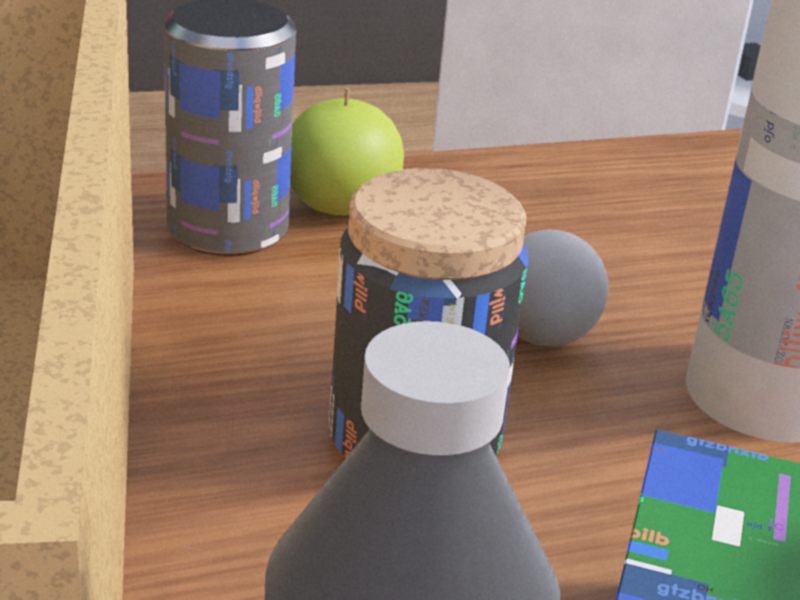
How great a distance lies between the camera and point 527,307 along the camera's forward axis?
0.63 meters

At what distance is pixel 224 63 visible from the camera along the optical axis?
656mm

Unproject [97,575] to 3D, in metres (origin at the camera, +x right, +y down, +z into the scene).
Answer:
(-0.077, 0.070, 0.342)

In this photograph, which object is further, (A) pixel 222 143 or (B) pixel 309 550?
(A) pixel 222 143

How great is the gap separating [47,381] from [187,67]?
0.37 meters

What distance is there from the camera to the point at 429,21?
333.1 cm

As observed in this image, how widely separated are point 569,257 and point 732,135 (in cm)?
32.4

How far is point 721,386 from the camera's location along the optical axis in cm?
61.4

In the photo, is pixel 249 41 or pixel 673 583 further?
pixel 249 41

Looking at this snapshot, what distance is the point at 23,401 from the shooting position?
1.932 feet

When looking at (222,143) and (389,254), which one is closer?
(389,254)

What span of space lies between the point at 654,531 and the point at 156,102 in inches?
113.06

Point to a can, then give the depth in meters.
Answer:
(228, 124), 0.673 meters

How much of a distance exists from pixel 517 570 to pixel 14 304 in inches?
16.74

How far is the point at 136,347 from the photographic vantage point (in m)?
0.64

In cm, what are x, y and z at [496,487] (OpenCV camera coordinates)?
(2.1, 4.0, 28.8)

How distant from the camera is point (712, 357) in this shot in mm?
615

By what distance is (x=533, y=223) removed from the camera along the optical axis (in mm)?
777
